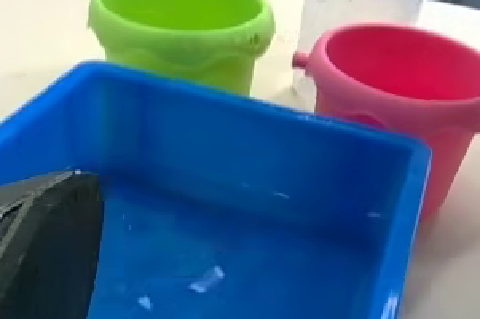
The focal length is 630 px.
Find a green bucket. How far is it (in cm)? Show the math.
Position in the image: (141, 7)
Edges: (91, 3), (268, 44)
Size in the image = √((268 − 91)² + (44 − 3)²) = 182 px
Actual size ≈ 10.1 cm
Distance from the camera = focal length × actual size ÷ size in the image = 630 × 10.1 ÷ 182 = 35.0 cm
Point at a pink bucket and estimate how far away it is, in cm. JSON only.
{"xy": [399, 78], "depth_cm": 39.1}
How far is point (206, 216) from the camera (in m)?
0.340
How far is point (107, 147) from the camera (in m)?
0.344
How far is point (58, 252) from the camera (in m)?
0.075
